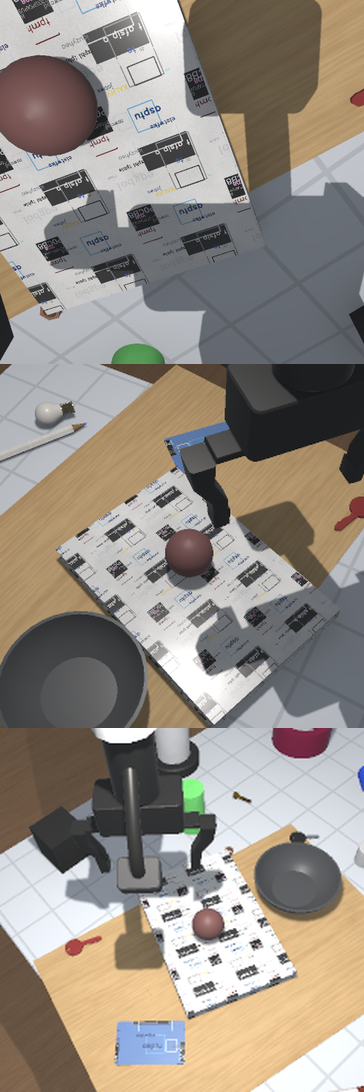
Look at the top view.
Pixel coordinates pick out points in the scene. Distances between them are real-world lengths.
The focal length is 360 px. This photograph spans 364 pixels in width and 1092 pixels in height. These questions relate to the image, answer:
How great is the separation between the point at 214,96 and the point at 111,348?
20.5 cm

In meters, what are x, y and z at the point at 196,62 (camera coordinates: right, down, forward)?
(0.007, -0.057, 0.170)

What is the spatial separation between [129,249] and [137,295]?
55 millimetres

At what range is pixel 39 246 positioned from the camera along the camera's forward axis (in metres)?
0.217

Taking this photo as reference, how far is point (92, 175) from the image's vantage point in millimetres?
197

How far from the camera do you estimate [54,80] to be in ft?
0.467

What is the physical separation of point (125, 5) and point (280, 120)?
99mm

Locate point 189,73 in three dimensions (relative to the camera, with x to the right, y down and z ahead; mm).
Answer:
(4, -53, 172)

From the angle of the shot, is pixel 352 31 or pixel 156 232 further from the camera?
pixel 156 232

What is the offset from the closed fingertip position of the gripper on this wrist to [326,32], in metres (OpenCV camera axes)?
(0.068, -0.109, 0.086)

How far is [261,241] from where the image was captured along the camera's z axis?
8.28 inches

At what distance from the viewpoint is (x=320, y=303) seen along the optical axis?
0.821ft

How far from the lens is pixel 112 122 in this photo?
0.604 feet

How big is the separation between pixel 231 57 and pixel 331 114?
64 mm

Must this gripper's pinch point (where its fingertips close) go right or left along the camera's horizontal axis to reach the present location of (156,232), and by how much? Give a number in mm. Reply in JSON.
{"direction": "left", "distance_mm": 20}

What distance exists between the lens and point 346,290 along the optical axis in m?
0.245

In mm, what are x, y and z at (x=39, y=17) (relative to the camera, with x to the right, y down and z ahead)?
(-64, -74, 165)

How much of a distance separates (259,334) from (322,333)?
0.048 m

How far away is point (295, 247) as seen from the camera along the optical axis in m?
0.232

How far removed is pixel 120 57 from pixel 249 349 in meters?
0.229

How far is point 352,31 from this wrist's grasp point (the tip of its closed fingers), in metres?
0.161

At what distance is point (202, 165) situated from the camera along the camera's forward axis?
192 millimetres

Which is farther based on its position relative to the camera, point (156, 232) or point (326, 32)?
point (156, 232)
